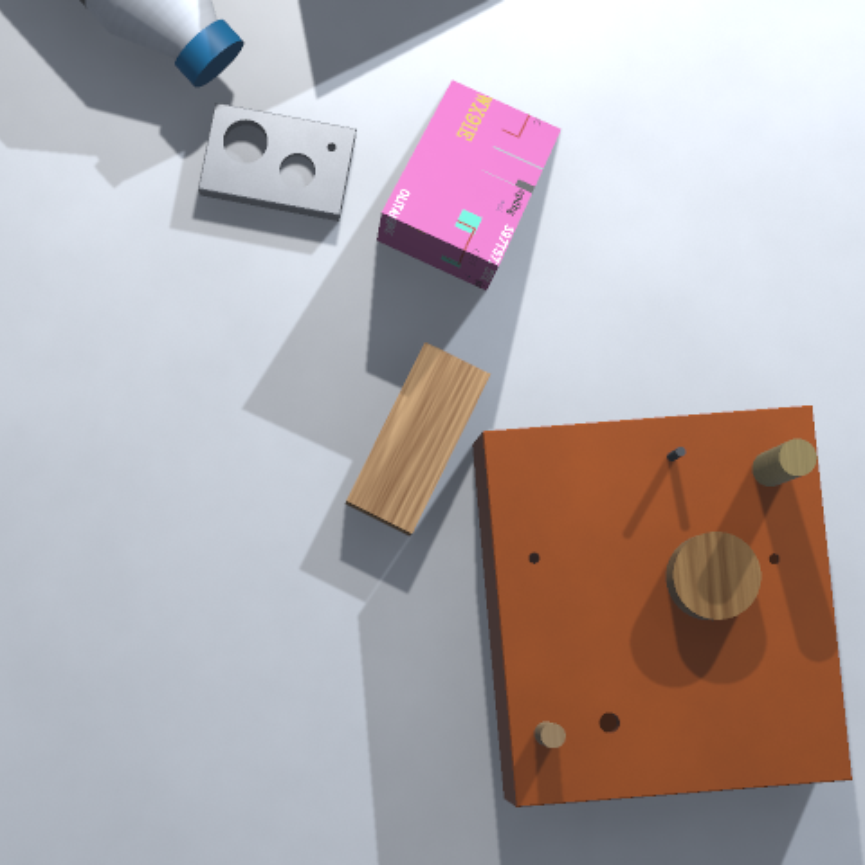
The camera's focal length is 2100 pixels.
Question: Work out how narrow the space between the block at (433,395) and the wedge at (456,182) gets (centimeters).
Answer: 3.7 cm

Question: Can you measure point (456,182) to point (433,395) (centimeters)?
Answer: 9.4 cm

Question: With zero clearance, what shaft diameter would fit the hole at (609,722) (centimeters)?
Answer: 0.9 cm

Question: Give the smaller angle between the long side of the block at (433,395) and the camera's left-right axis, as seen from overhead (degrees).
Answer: 64 degrees

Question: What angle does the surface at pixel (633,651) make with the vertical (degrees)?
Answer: 90 degrees

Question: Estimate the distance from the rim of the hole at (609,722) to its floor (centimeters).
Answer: 1.0 cm

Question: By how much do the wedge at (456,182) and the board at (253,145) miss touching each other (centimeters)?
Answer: 1.9 cm

